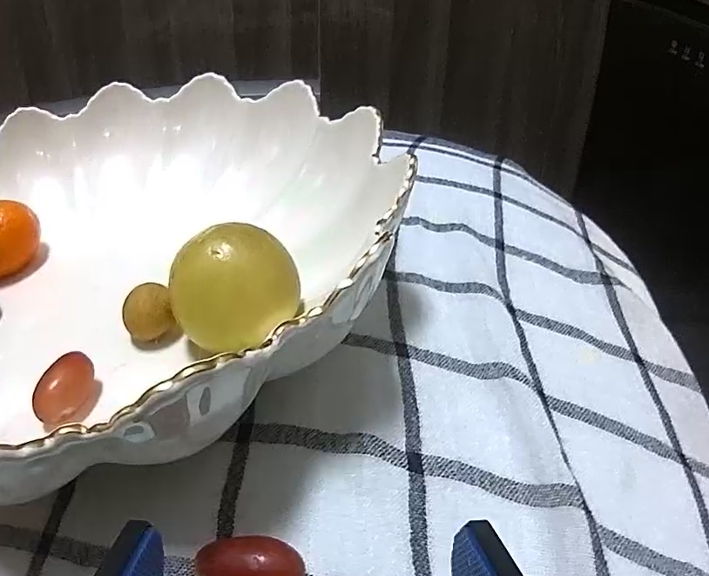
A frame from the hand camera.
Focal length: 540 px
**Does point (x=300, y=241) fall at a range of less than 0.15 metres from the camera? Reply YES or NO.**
NO

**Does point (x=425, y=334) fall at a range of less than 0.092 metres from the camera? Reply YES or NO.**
NO

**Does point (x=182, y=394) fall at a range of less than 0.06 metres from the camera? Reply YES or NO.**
NO

